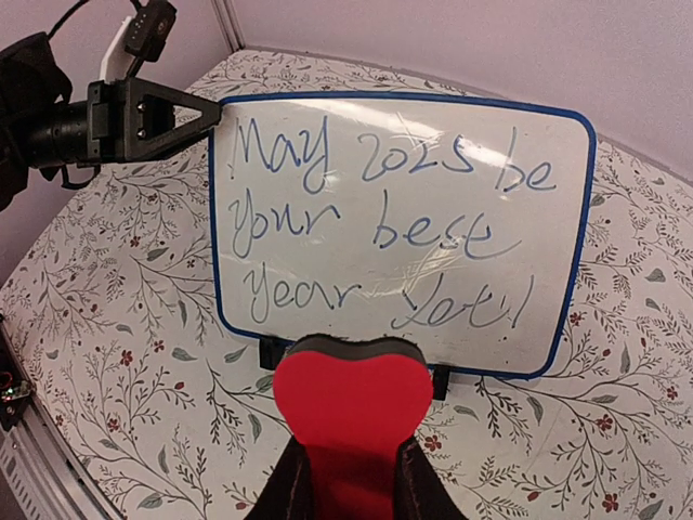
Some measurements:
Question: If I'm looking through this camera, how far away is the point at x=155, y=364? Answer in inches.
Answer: 13.5

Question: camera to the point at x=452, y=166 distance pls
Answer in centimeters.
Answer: 24.2

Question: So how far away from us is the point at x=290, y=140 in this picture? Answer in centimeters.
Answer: 26.7

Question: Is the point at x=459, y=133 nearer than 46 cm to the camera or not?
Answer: Yes

